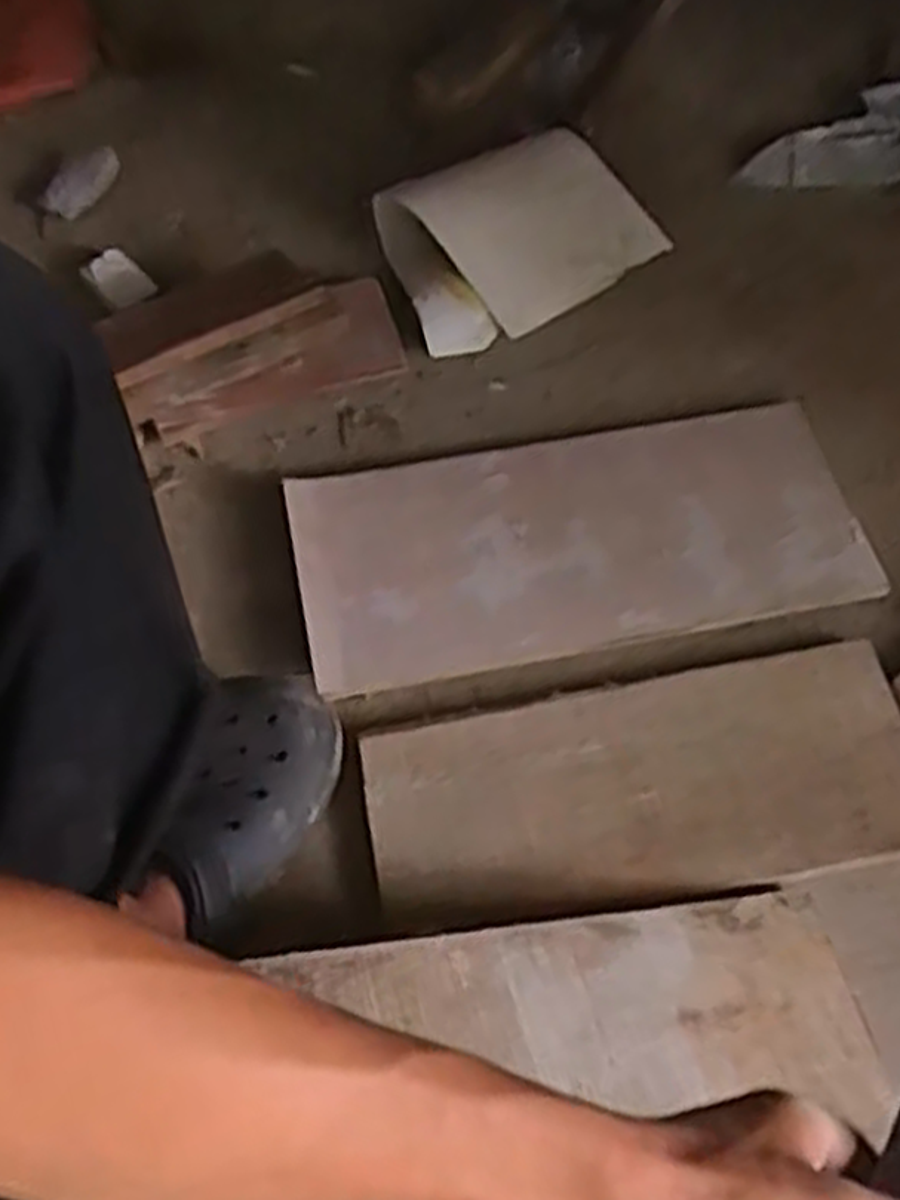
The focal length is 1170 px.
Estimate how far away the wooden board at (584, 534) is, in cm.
83.5
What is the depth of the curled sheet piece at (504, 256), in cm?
98.0
